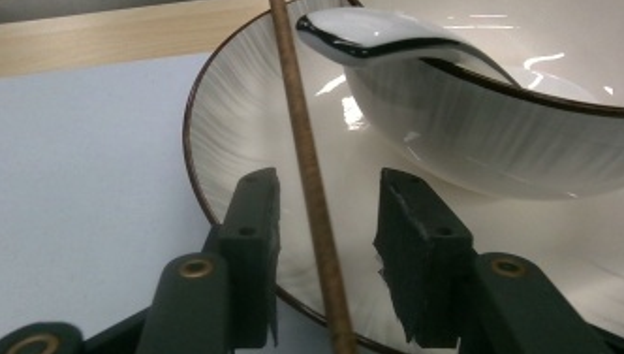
Looking at the point at column 265, row 27 and the plate near column 220, row 128, what sits nearer the lens is the plate near column 220, row 128.
Looking at the point at column 151, row 16 and the point at column 617, row 240, what sits nearer the lens is the point at column 617, row 240.
Looking at the point at column 247, row 53 and the point at column 343, row 211, what sits nearer the lens is the point at column 343, row 211.
The distance between the lens and the point at column 286, row 160 is 159mm.
In camera coordinates, the point at column 534, row 63 has a depth of 159mm.
The direct distance between the point at column 617, row 240 and the plate near column 220, row 128 works out to 139mm.
